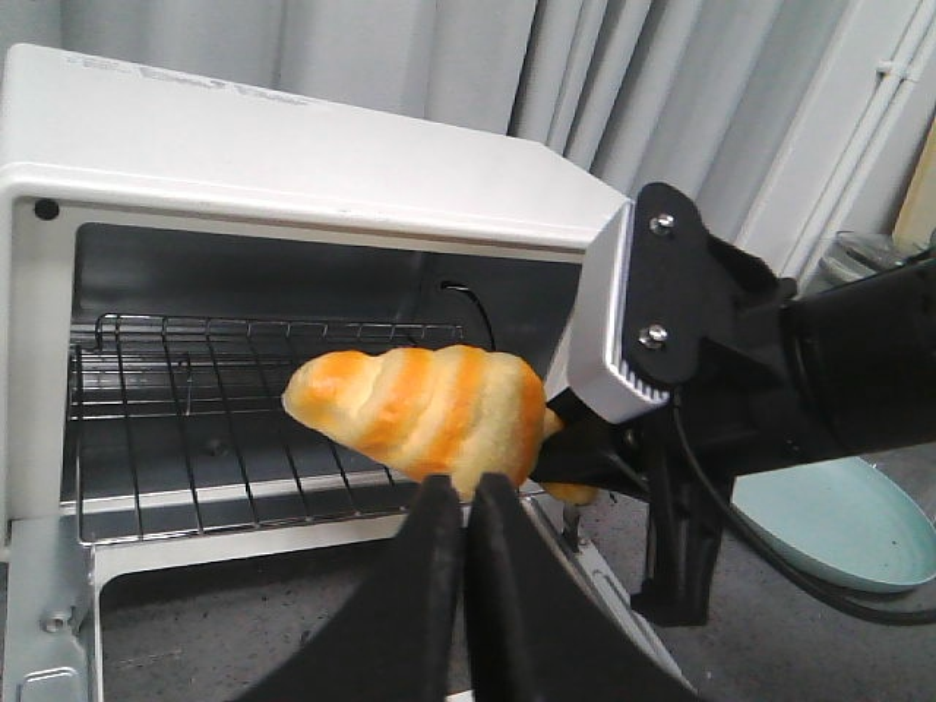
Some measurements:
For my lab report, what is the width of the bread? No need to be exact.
62 mm

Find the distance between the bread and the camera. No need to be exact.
309 mm

